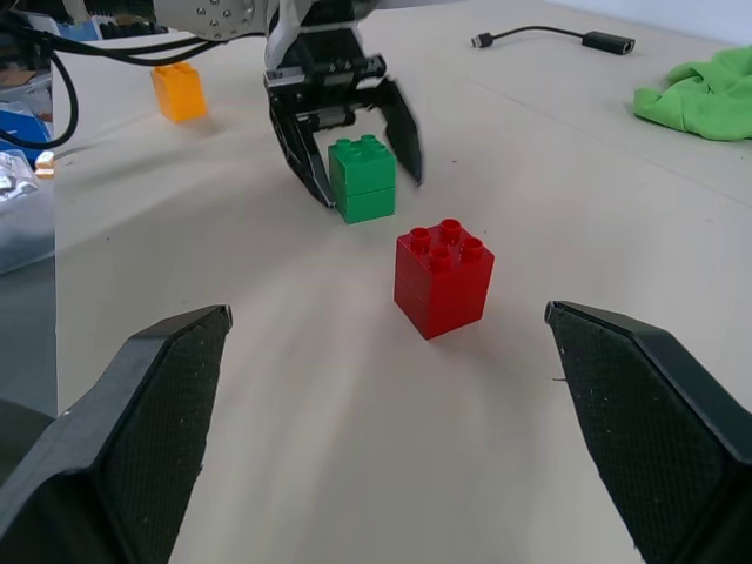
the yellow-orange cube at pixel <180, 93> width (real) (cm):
3.9
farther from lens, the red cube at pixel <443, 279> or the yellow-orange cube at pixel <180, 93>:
yellow-orange cube
